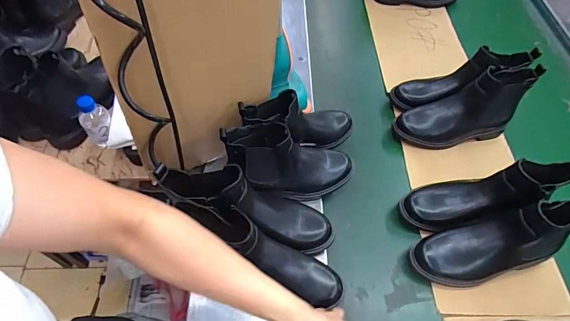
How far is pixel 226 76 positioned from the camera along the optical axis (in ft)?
1.87

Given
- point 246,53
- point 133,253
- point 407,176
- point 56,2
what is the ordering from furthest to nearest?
1. point 56,2
2. point 407,176
3. point 246,53
4. point 133,253

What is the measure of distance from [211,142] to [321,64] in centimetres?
47.0

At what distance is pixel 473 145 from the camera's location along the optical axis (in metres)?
0.82

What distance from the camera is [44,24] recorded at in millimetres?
926

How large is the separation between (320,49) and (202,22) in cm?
60.1

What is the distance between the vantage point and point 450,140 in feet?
2.64

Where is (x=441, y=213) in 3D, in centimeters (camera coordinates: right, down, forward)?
(29.8, 10.0, 67.4)

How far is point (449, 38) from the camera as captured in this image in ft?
3.44

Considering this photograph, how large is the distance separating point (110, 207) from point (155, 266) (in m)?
0.08

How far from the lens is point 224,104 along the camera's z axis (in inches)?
24.24

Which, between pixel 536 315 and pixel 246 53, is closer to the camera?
pixel 246 53

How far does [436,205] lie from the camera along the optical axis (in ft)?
2.24

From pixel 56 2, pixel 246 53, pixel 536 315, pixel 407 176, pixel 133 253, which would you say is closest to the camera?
pixel 133 253

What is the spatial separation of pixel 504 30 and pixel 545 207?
29.03 inches

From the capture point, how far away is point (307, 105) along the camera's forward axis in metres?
0.79

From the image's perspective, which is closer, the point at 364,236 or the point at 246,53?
the point at 246,53

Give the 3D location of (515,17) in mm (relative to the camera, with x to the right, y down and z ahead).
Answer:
(694, -431, 1067)

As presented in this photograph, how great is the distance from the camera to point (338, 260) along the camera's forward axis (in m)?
0.66

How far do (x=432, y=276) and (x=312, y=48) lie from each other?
2.172 feet

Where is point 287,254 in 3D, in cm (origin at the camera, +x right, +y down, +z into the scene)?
(0.3, 14.7, 55.4)

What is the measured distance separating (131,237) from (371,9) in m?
1.12

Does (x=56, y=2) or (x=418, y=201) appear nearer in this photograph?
(x=418, y=201)
